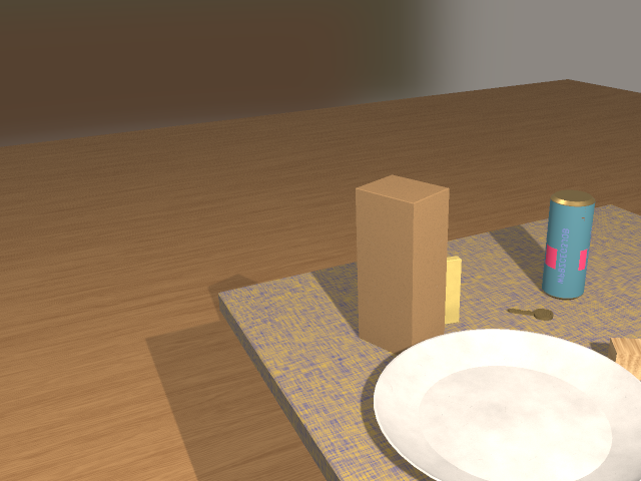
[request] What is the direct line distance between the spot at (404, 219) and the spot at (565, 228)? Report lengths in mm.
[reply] 251
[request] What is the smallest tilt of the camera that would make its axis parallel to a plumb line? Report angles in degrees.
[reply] 67
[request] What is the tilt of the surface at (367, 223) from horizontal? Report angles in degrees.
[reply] 90
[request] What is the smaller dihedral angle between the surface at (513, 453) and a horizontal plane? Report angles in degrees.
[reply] 0
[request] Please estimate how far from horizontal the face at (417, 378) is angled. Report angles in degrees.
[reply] 23
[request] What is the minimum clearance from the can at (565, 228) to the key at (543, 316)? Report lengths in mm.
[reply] 36
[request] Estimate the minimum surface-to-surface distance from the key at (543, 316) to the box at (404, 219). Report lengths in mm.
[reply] 107
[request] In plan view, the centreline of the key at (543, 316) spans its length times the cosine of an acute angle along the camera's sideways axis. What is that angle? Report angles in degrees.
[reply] 21
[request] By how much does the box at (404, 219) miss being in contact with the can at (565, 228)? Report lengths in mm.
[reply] 177
